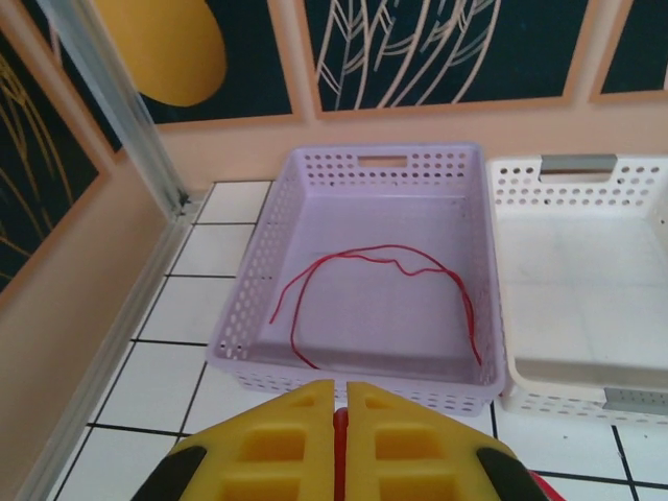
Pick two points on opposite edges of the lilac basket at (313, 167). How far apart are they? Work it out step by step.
Real size ≈ 25.5 cm
Edge pixels: (237, 279), (498, 279)
Size in the image = 498 - 237 = 261 px
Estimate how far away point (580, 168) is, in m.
0.476
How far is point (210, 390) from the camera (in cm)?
43.3
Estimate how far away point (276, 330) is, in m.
0.471
